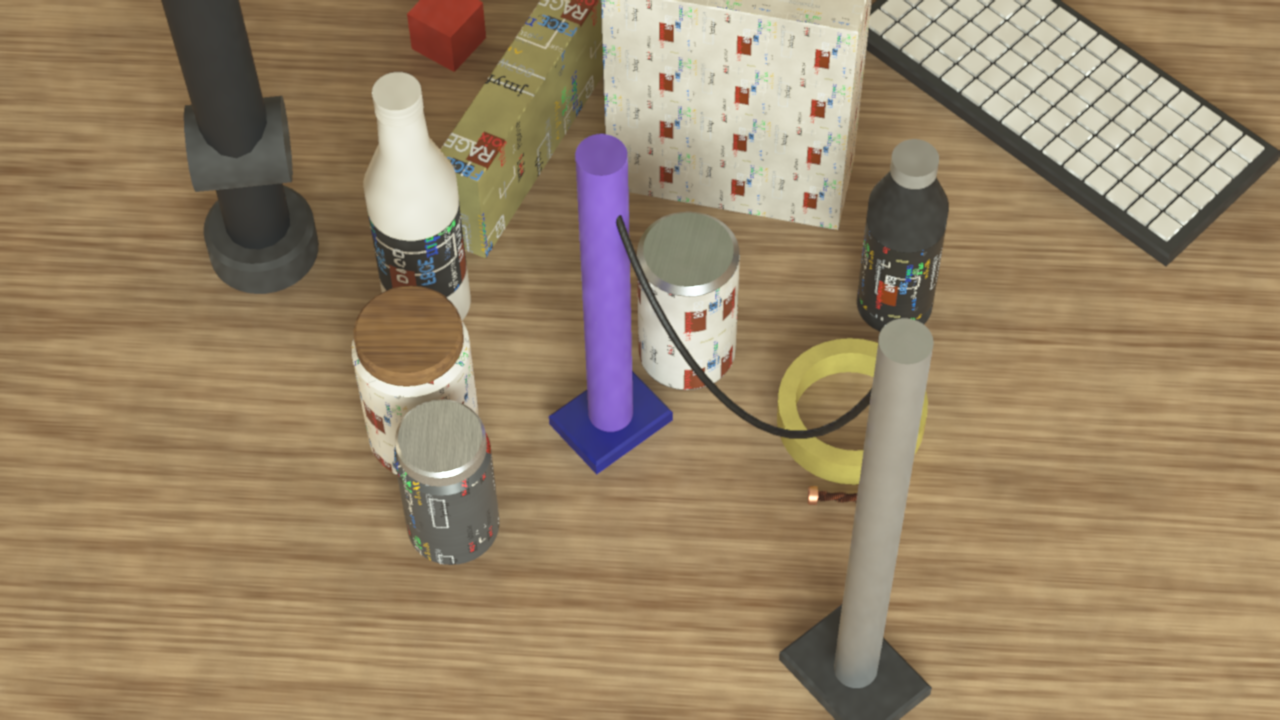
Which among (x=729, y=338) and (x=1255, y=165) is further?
(x=1255, y=165)

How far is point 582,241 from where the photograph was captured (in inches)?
57.04

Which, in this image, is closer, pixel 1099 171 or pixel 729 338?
pixel 729 338

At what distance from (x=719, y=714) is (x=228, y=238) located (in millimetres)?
477

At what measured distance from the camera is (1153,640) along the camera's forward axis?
1.55 metres

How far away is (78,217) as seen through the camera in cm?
173.6

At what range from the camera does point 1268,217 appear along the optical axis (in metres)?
1.73

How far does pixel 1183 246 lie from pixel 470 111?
504mm

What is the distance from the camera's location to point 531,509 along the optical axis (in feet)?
5.27

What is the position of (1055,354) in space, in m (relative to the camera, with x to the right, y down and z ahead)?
(0.283, -0.004, 1.668)

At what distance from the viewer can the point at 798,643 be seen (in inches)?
60.49

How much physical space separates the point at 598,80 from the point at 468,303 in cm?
21.7

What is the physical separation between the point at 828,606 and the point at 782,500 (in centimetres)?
8.2

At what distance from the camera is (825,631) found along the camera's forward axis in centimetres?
154.1

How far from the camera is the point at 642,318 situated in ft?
5.28

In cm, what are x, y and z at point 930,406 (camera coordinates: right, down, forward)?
(19.6, 3.1, 164.6)

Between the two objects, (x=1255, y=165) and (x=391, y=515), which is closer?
(x=391, y=515)
